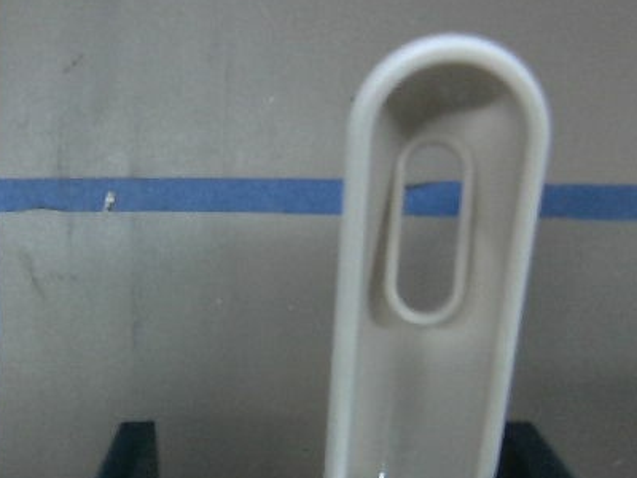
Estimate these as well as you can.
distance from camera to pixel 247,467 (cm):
21
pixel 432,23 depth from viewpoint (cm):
21
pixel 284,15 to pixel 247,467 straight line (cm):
13
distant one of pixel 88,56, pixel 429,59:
pixel 88,56
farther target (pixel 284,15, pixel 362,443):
pixel 284,15
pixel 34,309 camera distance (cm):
21
